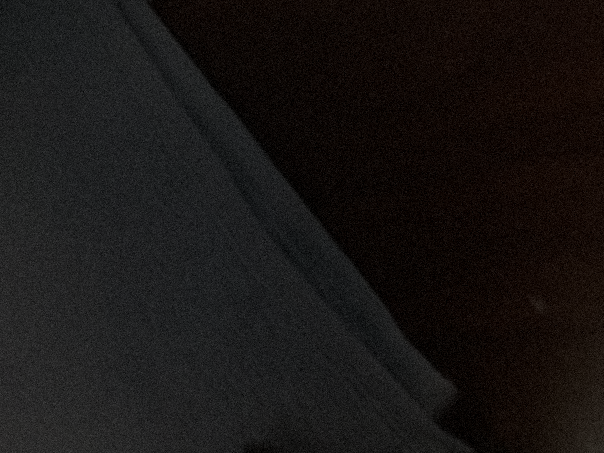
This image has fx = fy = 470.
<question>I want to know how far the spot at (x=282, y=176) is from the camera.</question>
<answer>95 millimeters</answer>
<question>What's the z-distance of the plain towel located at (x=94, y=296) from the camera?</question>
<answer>110 millimeters</answer>
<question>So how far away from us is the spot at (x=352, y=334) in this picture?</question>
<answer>90 millimeters</answer>
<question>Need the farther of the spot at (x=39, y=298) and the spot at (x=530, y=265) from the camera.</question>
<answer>the spot at (x=39, y=298)</answer>
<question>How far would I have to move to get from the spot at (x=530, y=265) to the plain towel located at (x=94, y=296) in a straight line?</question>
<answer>100 millimeters</answer>
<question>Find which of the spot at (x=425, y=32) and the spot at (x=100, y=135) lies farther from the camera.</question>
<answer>the spot at (x=100, y=135)</answer>
